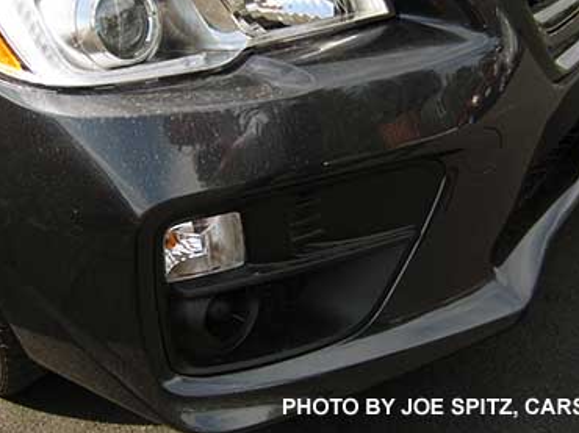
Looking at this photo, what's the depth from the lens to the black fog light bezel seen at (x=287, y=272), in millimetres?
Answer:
1304 millimetres
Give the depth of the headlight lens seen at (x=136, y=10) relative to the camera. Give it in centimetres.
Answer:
127.0 centimetres
